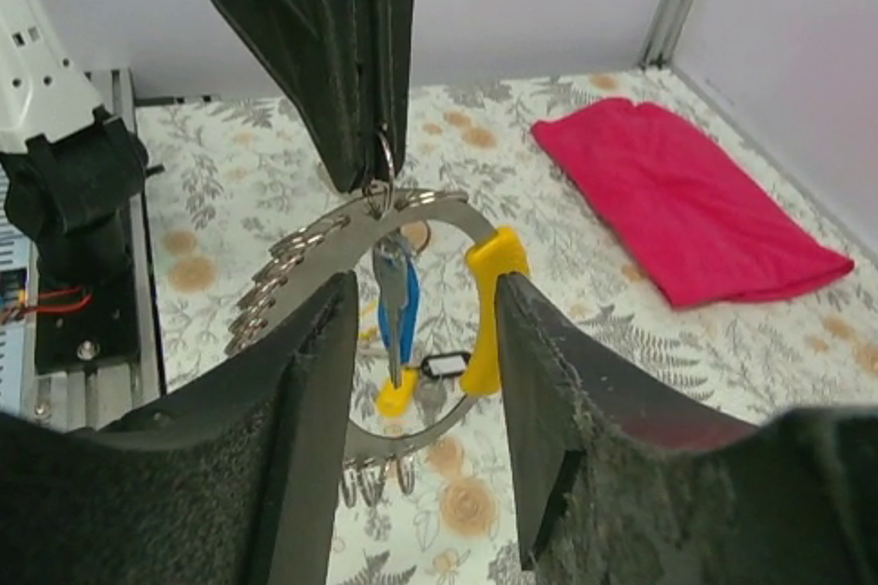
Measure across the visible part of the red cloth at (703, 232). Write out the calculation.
Real size ~ 29.5 cm
Edges: (569, 116), (781, 300)
Size in the image = sqrt((781 - 569)**2 + (300 - 116)**2) = 281 px
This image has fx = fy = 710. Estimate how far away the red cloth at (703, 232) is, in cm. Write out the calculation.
Distance from the camera = focal length * real size / size in the image = 710 * 29.5 / 281 = 74.5 cm
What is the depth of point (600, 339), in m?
0.605
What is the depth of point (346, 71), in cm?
16.6
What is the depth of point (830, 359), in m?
0.627
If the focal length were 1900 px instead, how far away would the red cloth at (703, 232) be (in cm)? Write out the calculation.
Distance from the camera = focal length * real size / size in the image = 1900 * 29.5 / 281 = 199.5 cm
